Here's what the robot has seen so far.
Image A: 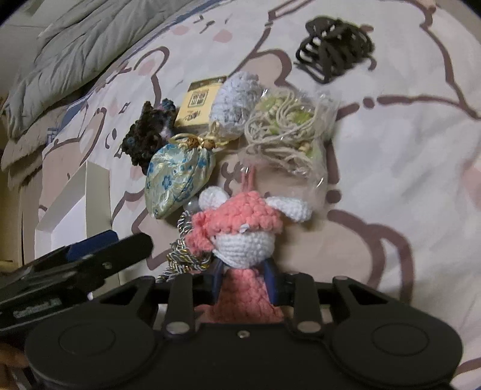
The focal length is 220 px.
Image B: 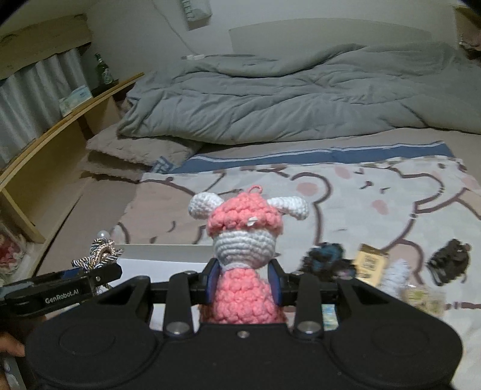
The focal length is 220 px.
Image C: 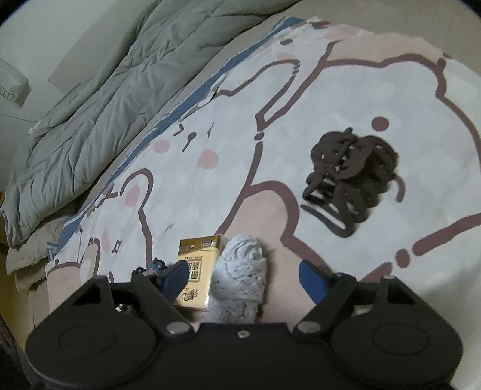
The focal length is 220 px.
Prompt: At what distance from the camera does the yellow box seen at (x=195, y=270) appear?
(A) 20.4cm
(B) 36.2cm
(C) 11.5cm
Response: A

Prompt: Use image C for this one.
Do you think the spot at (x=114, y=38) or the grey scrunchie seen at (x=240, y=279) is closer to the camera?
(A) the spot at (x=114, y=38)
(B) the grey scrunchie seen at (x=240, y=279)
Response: B

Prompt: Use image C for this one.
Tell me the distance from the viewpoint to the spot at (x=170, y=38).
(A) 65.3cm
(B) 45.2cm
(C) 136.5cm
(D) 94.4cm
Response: B

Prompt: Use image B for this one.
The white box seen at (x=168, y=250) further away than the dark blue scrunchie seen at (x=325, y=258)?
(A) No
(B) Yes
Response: B

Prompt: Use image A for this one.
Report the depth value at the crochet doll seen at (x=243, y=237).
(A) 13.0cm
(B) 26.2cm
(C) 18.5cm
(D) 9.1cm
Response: A

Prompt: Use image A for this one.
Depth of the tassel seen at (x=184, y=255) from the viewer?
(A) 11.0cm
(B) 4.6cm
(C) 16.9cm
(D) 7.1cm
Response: C

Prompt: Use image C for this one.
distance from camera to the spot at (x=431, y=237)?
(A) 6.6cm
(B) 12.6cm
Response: B

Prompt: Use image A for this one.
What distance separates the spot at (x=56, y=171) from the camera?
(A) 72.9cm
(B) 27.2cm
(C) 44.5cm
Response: C

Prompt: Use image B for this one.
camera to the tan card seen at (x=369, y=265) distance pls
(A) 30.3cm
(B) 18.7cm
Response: A

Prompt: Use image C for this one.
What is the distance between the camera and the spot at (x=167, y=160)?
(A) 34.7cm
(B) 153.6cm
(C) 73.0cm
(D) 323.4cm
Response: A

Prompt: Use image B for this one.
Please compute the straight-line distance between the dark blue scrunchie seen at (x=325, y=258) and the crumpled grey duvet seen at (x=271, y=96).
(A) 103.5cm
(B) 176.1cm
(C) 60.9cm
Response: C

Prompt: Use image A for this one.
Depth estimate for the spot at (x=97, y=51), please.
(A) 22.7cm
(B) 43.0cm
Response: B

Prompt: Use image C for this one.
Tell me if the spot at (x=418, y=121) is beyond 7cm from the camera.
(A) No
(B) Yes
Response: B

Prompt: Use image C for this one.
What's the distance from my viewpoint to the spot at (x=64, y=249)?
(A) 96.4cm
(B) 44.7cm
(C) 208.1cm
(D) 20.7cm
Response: B

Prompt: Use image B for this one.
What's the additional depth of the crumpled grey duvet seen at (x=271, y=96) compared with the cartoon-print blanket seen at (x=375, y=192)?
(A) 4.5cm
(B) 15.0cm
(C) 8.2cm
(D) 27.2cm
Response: D

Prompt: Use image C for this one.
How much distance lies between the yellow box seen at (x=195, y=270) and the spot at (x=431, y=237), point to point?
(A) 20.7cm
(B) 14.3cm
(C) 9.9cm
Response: A

